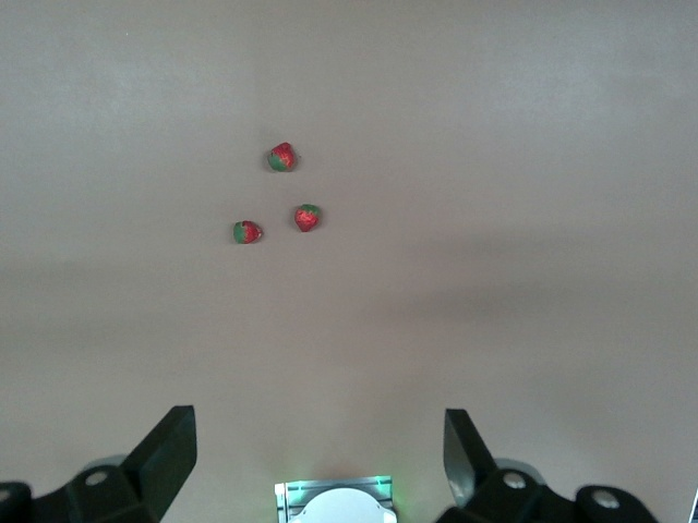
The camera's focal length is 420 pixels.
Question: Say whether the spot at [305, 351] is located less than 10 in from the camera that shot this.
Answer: nope

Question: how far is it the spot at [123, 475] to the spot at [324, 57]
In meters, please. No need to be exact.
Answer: About 0.53 m, straight-line.

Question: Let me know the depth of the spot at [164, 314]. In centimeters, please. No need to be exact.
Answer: The depth is 61 cm.

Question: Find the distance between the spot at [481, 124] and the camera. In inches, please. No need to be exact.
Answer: It's about 22 in away.

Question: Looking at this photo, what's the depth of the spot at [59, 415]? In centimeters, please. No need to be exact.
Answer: Roughly 63 cm.

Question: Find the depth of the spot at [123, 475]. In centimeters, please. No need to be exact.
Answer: That's 11 cm.

